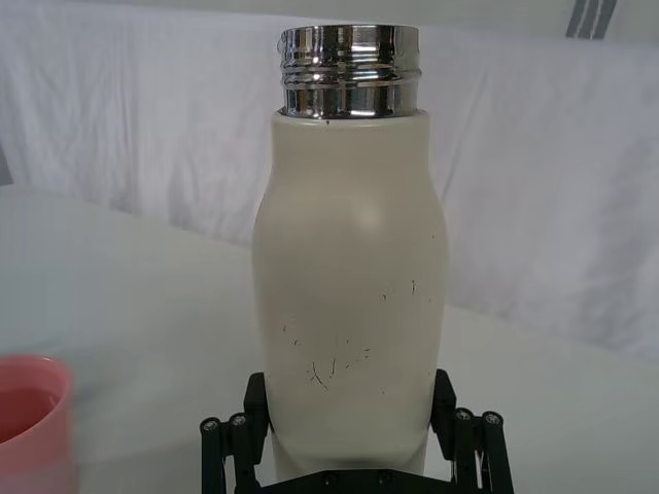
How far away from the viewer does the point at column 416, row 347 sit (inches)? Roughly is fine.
5 in
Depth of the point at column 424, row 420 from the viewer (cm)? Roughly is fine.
15 cm
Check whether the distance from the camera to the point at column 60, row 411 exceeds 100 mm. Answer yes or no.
yes
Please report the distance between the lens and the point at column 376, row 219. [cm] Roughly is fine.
11 cm
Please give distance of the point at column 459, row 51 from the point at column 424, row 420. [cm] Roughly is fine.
42 cm
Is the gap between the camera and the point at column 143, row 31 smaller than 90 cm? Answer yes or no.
yes
